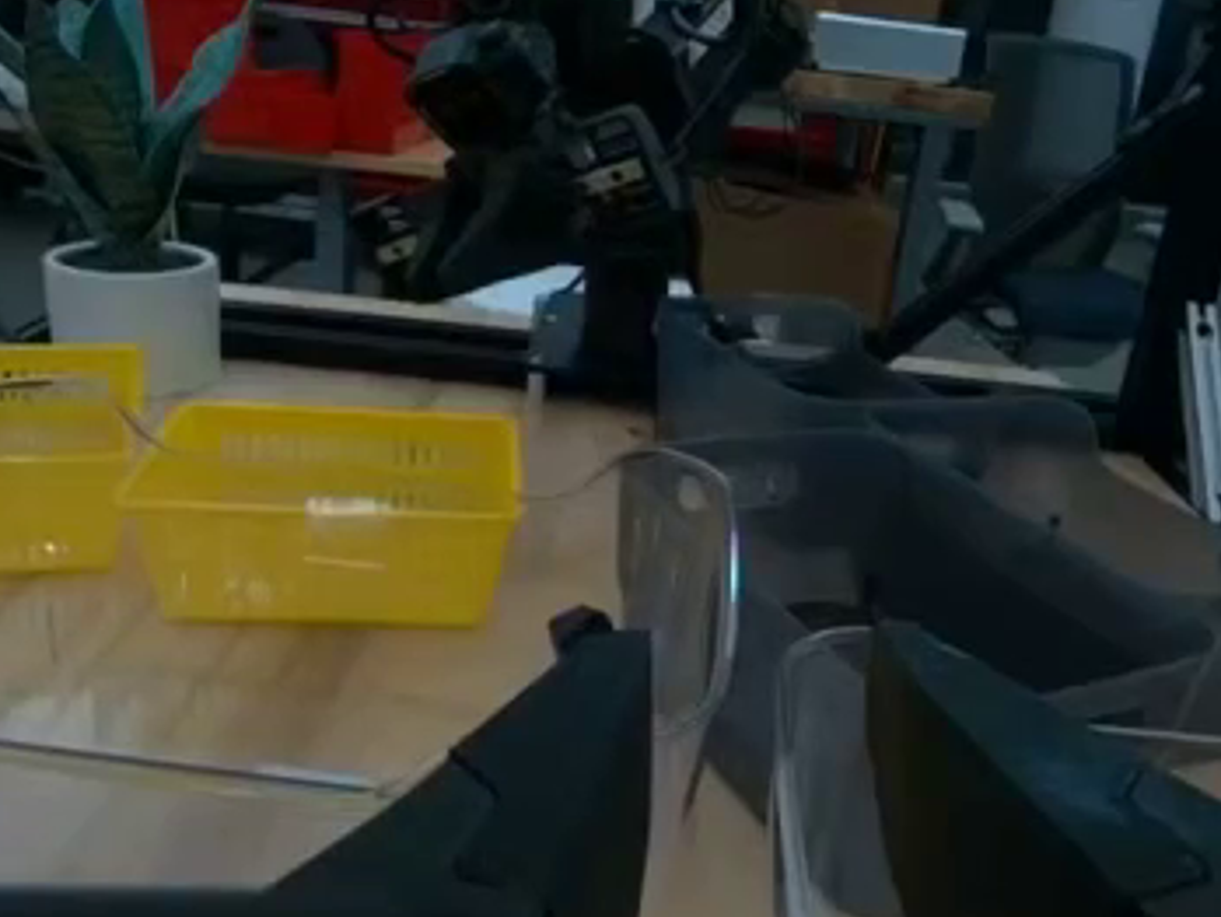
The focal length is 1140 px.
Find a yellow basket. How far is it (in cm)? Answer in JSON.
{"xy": [330, 516], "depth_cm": 43.1}
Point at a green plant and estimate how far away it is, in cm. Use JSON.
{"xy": [113, 141], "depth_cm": 62.5}
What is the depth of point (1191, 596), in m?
0.380
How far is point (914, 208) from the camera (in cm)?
252.8
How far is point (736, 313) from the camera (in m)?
0.760
